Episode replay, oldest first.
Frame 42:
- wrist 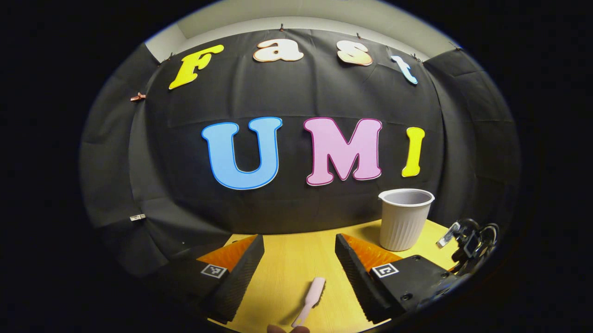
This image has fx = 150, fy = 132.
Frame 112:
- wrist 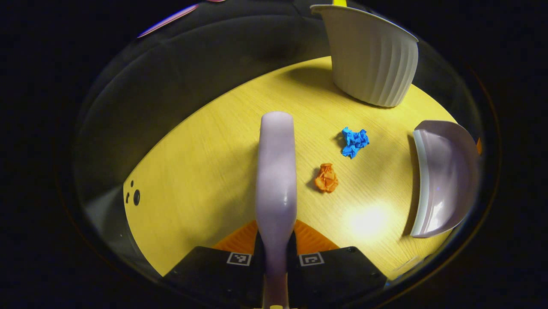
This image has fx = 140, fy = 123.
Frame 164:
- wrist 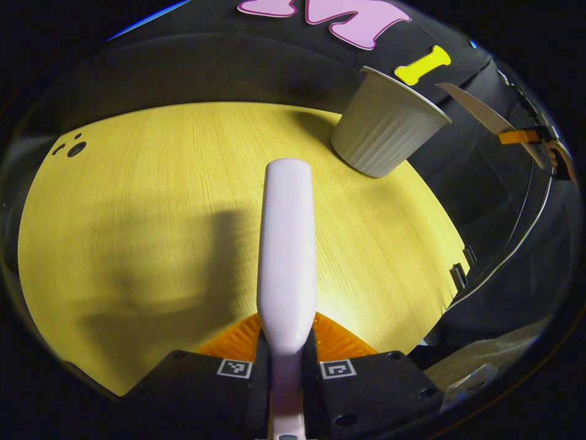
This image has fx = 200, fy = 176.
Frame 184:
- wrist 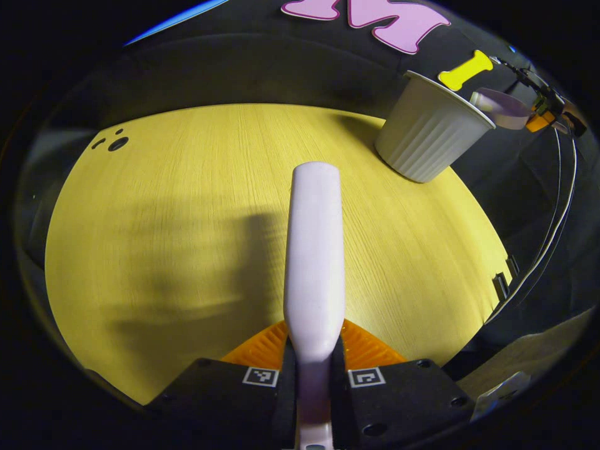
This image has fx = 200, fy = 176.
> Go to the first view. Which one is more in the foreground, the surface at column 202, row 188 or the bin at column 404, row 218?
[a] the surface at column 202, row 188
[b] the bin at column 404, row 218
[b] the bin at column 404, row 218
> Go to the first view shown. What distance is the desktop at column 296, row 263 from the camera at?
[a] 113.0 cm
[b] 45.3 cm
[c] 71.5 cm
[b] 45.3 cm
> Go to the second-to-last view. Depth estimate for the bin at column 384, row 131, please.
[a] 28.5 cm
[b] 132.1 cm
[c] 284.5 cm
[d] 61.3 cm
[a] 28.5 cm
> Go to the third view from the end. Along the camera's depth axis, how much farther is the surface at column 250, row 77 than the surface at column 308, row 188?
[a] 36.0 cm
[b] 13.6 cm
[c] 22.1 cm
[b] 13.6 cm
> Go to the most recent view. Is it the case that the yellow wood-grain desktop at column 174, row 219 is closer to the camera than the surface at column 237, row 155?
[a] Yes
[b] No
[a] Yes
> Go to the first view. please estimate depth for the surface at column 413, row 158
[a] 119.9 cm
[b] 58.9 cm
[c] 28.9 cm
[b] 58.9 cm
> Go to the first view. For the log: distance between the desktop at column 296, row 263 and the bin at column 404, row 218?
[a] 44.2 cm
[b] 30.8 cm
[a] 44.2 cm
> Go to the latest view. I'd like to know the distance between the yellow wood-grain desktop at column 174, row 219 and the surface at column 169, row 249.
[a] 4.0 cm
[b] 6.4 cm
[a] 4.0 cm
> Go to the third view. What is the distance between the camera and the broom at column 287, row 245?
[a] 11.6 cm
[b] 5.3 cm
[a] 11.6 cm
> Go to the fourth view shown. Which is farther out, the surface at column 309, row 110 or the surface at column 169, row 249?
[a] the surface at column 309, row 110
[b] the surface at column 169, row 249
[a] the surface at column 309, row 110
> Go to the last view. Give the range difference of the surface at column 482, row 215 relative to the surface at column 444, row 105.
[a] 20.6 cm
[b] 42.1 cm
[a] 20.6 cm
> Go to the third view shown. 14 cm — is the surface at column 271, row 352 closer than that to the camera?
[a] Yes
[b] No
[a] Yes
